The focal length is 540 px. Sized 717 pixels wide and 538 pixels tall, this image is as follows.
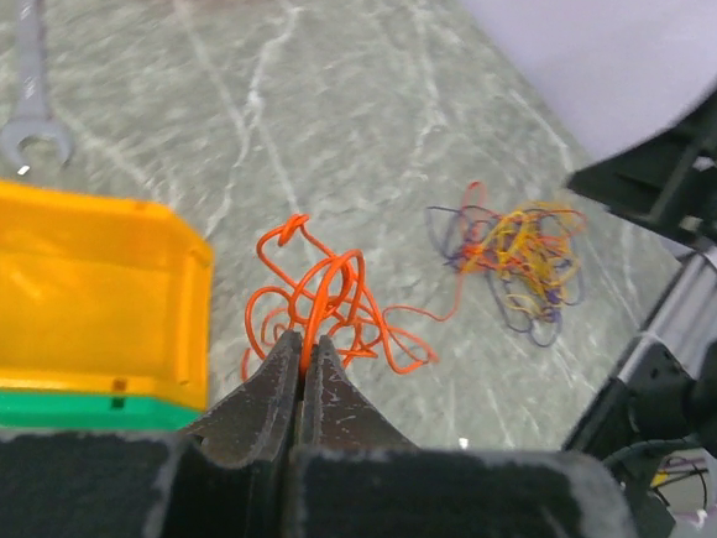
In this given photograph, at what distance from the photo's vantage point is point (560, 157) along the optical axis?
676 millimetres

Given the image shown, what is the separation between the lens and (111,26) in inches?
18.33

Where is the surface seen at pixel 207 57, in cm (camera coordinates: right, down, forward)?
(-14.3, -19.8, 49.8)

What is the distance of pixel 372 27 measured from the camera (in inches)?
24.40

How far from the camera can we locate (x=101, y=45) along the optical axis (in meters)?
0.454

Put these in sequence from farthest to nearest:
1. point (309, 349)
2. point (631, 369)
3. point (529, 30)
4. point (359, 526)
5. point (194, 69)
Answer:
point (529, 30)
point (631, 369)
point (194, 69)
point (309, 349)
point (359, 526)

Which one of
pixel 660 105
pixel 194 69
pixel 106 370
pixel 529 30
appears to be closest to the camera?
pixel 106 370

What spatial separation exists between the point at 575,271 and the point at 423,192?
0.656 feet

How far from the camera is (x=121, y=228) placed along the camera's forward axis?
33.7 cm

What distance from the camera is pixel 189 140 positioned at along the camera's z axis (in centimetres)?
45.5

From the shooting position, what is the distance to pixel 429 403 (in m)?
0.456

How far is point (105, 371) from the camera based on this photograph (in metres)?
0.351

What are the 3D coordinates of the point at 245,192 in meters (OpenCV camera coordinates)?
(-0.098, -0.066, 0.459)

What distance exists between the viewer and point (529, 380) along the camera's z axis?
0.513 meters

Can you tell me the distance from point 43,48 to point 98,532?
507 mm

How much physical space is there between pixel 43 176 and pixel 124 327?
13.2 cm

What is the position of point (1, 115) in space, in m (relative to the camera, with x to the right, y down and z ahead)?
(-0.271, -0.116, 0.391)

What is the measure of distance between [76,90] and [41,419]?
28.4 cm

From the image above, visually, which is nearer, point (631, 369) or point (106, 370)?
point (106, 370)

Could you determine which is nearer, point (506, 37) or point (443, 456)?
point (443, 456)

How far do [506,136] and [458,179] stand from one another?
0.371 ft

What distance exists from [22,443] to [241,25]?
1.866 ft

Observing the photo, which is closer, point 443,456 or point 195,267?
point 443,456
